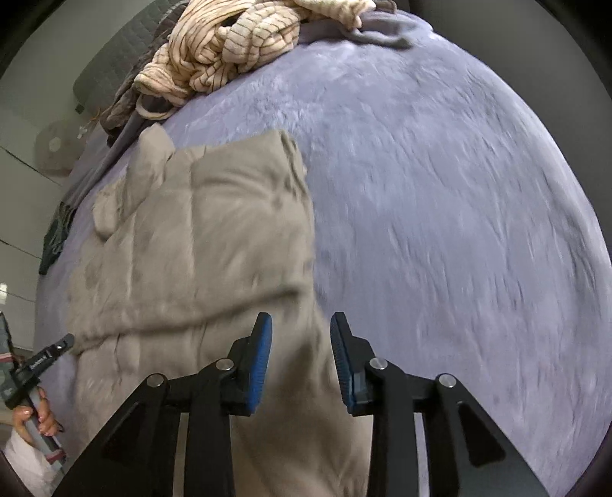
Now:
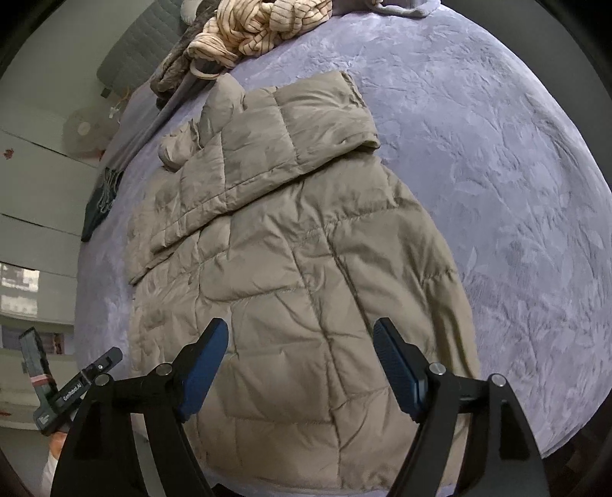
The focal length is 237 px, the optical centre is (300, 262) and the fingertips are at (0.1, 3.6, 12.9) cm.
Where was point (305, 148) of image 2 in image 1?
[206, 279]
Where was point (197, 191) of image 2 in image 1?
[110, 292]
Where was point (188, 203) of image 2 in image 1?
[104, 303]
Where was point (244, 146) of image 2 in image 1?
[146, 252]
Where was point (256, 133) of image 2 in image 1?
[158, 236]
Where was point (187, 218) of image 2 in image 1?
[103, 320]
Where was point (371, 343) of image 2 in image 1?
out of view
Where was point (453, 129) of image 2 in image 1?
[435, 241]
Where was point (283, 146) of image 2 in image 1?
[182, 268]
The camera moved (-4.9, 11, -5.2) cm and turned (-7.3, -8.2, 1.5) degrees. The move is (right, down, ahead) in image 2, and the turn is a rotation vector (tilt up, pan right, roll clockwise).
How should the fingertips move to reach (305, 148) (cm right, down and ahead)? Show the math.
In image 1: (206, 279)
Lens distortion: too large to triangulate
Depth ≈ 22.1 cm
Right of the camera ≈ 0.4 cm
Down from the camera ≈ -11.7 cm
Offset = (right, down, depth) - fingertips = (0.4, -11.7, 22.1) - (0.1, 3.6, 12.9) = (0.3, -15.3, 9.2) cm
Between the fingers? no
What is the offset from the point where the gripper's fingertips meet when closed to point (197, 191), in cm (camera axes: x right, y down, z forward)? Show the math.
In image 1: (110, 292)
Lens distortion: too large to triangulate
Depth ≈ 29.4 cm
Right of the camera ≈ -14.2 cm
Down from the camera ≈ -9.9 cm
Offset = (right, down, depth) - fingertips = (-14.2, -9.9, 29.4) - (0.1, 3.6, 12.9) = (-14.3, -13.5, 16.5) cm
Between the fingers? no
